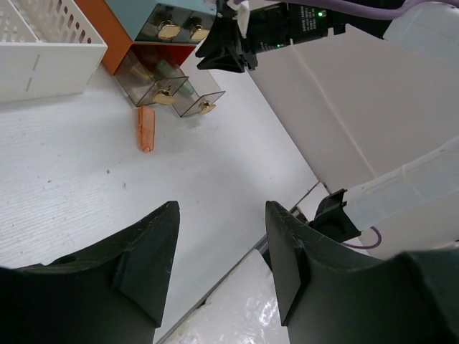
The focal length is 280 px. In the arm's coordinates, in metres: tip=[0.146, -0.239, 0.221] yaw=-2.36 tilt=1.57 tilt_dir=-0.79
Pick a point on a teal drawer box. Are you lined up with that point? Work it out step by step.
Teal drawer box: at (176, 21)
Where the gripper would land, going straight down: (83, 297)
Error right in the picture ≈ -0.024 m (as if seen from straight overhead; perspective puts the point's pixel right of the landing spot)
Error up in the picture ≈ 0.366 m
Picture right, in the arm's axes = (cos(yaw), sin(yaw)) = (cos(-2.36), sin(-2.36)) = (-0.710, -0.704)
Picture up, in the arm's axes = (-sin(yaw), cos(yaw)) = (0.704, -0.710)
Move = error right × picture right + error up × picture up = -0.024 × (-0.710, -0.704) + 0.366 × (0.704, -0.710) = (0.275, -0.243) m
Target = tip + move = (0.146, -0.239) + (0.275, -0.243) = (0.421, -0.482) m
Length of the move = √(0.275² + (-0.243)²) = 0.367 m
Lined up (within 0.02 m)? 0.367 ≥ 0.02, so no
